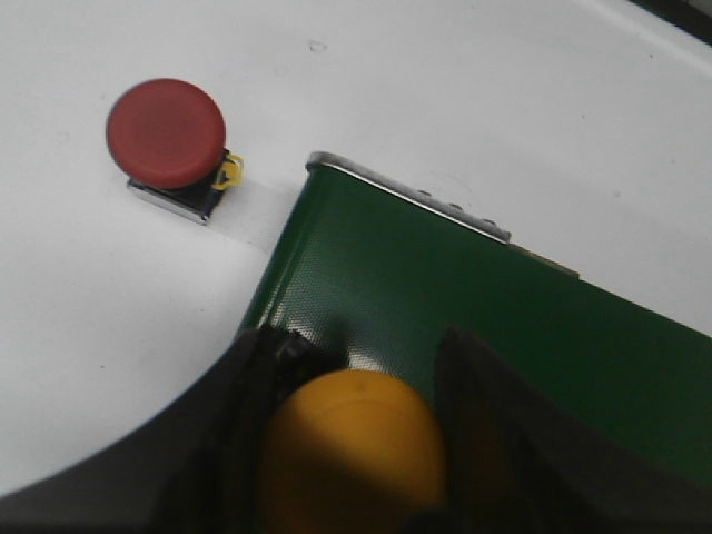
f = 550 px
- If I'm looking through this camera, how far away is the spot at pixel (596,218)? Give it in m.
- around 0.303 metres
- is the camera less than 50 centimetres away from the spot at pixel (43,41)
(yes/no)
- yes
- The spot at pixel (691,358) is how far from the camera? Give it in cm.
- around 22.1 centimetres
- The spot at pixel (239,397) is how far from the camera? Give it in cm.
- around 8.4 centimetres
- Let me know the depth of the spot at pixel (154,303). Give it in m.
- around 0.247 metres
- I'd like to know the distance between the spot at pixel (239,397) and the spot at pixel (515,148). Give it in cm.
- around 25.1 centimetres
